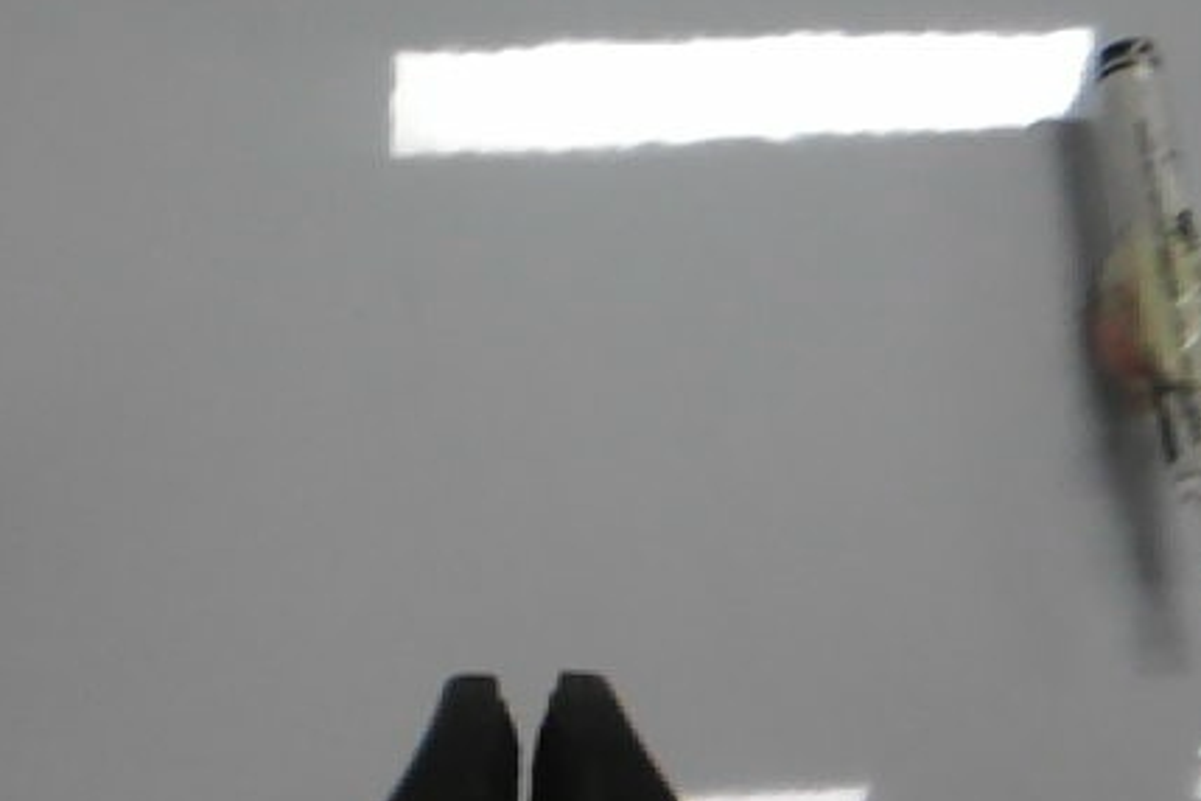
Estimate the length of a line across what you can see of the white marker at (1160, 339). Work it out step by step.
Physical size: about 12.0 cm
Endpoints: (1105, 46), (1199, 544)
Apparent size = sqrt((1199 - 1105)^2 + (544 - 46)^2) = 507 px
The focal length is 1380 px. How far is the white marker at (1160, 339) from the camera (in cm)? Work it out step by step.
Distance from the camera = focal length * physical size / apparent size = 1380 * 12.0 / 507 = 32.7 cm
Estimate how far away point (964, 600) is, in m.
0.301
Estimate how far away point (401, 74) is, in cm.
32.0
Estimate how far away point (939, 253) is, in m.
0.328
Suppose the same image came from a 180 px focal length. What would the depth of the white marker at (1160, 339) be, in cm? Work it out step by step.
Distance from the camera = focal length * physical size / apparent size = 180 * 12.0 / 507 = 4.3 cm
